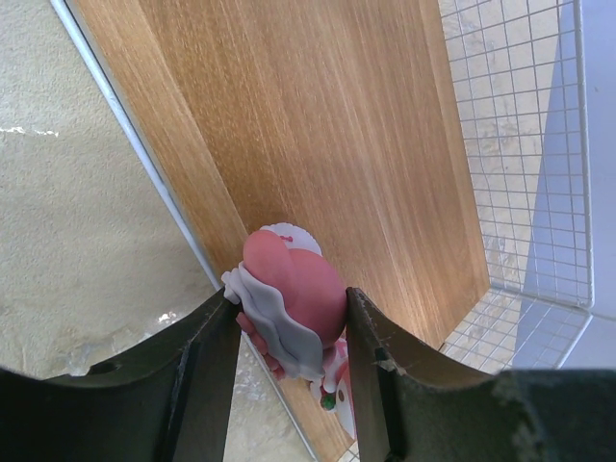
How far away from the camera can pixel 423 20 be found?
0.216 m

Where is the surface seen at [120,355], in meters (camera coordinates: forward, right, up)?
(0.083, -0.043, -0.027)

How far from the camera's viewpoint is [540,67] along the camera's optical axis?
0.206 metres

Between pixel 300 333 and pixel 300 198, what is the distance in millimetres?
75

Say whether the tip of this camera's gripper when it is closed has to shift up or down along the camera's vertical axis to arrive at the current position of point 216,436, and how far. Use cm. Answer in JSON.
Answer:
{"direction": "down", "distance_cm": 3.3}

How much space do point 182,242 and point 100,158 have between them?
45 mm

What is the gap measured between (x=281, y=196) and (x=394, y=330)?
0.095 metres

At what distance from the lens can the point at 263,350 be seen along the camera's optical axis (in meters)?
0.127

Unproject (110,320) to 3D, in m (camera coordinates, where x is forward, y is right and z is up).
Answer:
(0.150, -0.082, -0.035)

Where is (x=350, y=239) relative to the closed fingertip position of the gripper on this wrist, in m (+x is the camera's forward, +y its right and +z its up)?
(0.057, 0.028, 0.022)

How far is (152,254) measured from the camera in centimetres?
15.6

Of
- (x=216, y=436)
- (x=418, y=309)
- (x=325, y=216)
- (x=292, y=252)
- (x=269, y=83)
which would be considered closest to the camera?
(x=216, y=436)

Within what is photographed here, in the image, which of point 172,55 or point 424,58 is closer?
point 172,55

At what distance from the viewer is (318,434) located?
0.693ft

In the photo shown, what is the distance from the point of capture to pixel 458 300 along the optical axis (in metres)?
0.281

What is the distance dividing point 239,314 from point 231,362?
1.6 cm

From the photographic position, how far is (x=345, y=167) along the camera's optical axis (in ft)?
0.642

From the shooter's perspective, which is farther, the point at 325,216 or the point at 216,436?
the point at 325,216

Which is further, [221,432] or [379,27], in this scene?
[379,27]

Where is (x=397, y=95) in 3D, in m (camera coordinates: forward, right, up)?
(0.211, 0.047, 0.078)

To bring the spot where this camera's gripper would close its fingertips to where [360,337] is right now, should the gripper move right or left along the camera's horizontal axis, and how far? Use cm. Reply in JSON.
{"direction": "right", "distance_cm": 2.1}

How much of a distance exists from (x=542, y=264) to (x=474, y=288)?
0.051 meters

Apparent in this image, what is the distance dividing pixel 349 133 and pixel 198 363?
142mm

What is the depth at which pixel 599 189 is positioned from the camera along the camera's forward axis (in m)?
0.359

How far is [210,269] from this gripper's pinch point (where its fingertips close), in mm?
45

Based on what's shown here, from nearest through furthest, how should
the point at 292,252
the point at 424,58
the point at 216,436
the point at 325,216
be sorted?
the point at 216,436
the point at 292,252
the point at 325,216
the point at 424,58

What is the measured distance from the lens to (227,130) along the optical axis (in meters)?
0.155
